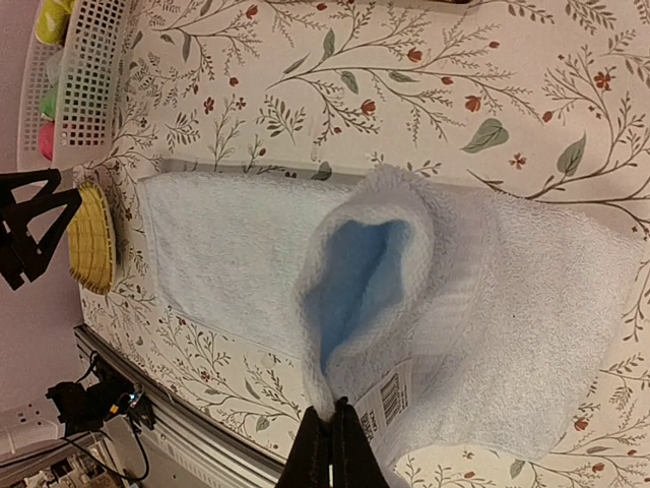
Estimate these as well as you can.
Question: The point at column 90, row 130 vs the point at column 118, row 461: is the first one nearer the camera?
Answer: Yes.

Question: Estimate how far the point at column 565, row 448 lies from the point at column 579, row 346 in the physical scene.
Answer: It's about 11.0cm.

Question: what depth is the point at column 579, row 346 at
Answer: Looks like 17.3cm.

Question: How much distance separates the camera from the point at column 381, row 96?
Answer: Around 23.9cm.

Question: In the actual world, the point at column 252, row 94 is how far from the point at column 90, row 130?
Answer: That's roughly 26.1cm.

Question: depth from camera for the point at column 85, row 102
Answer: Close to 35.2cm.

